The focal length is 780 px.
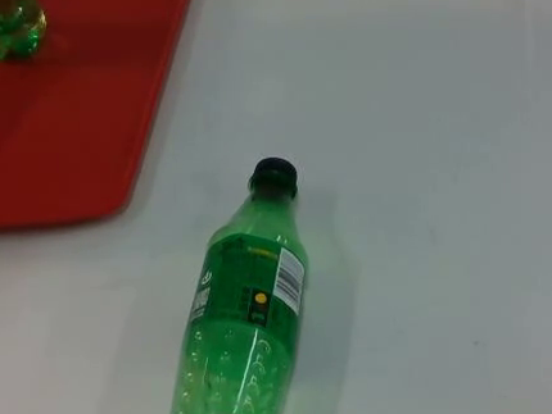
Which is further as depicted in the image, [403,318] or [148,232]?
[148,232]

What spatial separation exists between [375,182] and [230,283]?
0.564ft

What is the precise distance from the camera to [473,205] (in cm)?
52.7

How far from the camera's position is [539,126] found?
577 mm

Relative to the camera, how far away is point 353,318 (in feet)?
1.539

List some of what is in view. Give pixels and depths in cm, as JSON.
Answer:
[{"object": "upright bottle", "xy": [0, 17], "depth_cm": 63.8}, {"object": "tray", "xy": [17, 133], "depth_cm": 60.1}]

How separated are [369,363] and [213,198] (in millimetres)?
170

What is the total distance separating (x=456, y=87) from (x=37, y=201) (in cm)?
32.4

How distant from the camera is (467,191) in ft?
1.760

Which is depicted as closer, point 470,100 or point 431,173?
point 431,173

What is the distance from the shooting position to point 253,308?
1.330 feet

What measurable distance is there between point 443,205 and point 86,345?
9.82 inches

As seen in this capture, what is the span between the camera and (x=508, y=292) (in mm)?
475

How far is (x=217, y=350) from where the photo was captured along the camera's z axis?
0.393 metres

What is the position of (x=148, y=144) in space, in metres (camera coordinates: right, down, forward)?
(-0.095, -0.047, 0.590)

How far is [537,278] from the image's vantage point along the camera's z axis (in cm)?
48.2

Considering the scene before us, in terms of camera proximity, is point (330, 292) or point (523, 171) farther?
point (523, 171)

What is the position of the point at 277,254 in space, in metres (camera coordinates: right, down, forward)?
(0.001, 0.026, 0.433)
